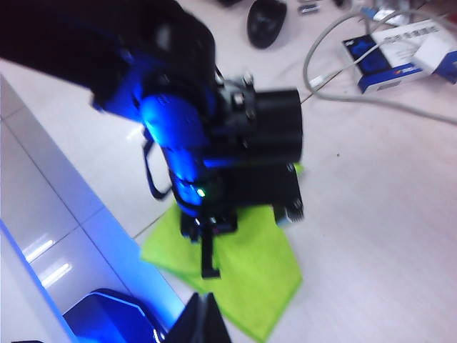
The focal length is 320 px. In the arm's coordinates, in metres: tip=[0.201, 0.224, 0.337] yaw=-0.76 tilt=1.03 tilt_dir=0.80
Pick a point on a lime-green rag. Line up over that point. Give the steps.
Lime-green rag: at (259, 281)
Where the gripper would land: (221, 329)
Error right in the picture ≈ 0.043 m
Error up in the picture ≈ 0.049 m
Picture right, in the arm's axes = (cos(yaw), sin(yaw)) = (cos(-0.76), sin(-0.76)) = (0.725, -0.689)
Picture up, in the arm's axes = (-sin(yaw), cos(yaw)) = (0.689, 0.725)
Move = error right * picture right + error up * picture up = 0.043 * (0.725, -0.689) + 0.049 * (0.689, 0.725) = (0.065, 0.006) m
New position = tip + move = (0.201, 0.224) + (0.065, 0.006) = (0.266, 0.230) m
Length of the move = sqrt(0.065^2 + 0.006^2) = 0.065 m
Lined up before moving (within 0.02 m)? 0.065 >= 0.02, so no
